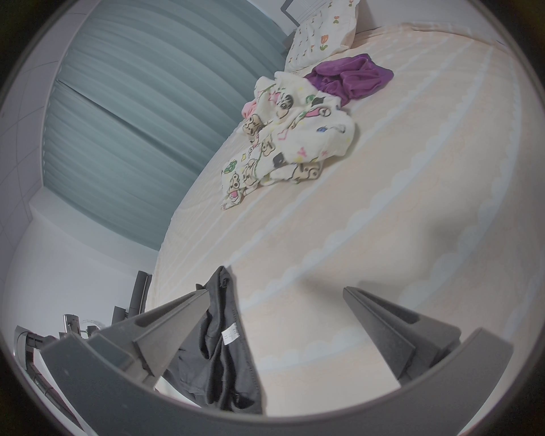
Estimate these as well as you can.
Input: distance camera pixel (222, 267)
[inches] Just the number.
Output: 8.9
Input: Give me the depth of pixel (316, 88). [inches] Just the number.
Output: 7.8
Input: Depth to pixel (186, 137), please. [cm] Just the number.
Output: 122.1
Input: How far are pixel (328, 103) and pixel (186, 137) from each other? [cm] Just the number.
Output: 153.9
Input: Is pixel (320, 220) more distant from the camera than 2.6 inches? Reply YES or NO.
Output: YES
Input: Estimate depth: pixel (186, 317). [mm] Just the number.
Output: 64
